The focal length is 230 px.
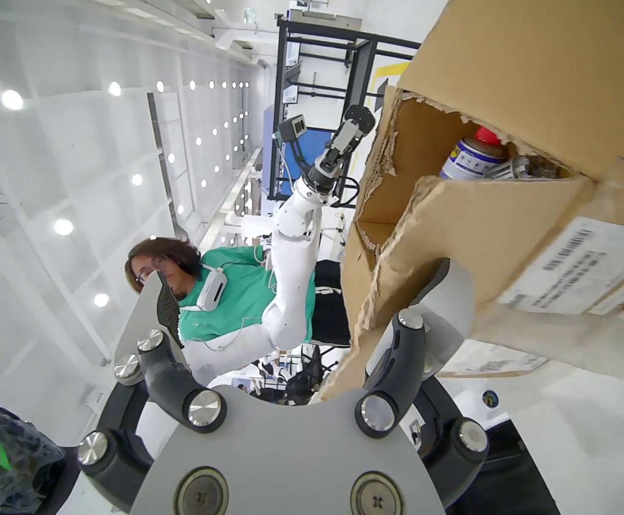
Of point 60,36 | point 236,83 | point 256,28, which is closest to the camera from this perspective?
point 60,36

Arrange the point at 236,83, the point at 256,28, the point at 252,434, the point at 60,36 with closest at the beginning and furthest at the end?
the point at 252,434
the point at 60,36
the point at 256,28
the point at 236,83

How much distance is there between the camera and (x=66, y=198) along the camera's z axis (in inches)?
102.57

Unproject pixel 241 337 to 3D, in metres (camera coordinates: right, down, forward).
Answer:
(-0.135, 0.209, 0.576)

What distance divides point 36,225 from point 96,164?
1042 mm

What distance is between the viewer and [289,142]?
441 millimetres

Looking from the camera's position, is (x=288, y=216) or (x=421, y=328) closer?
(x=421, y=328)

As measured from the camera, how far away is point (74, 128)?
2.570m

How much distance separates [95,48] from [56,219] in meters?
2.127

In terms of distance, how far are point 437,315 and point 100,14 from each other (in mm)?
4511

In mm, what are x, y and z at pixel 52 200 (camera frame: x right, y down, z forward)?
(-2633, -566, 2457)

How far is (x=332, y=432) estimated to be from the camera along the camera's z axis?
0.054m

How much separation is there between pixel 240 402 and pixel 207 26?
6.542 meters

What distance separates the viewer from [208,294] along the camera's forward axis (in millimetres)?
762

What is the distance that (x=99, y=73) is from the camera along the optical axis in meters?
2.737

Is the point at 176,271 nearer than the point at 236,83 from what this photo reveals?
Yes

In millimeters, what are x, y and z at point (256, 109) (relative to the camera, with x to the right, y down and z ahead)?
(-955, -3465, 5620)

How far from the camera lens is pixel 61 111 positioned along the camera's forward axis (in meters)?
2.383

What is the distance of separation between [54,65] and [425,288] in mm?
3859

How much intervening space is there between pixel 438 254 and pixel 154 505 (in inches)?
4.83

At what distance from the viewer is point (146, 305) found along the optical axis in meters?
0.096

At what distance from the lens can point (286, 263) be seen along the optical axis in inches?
21.20

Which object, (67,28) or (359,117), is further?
(67,28)
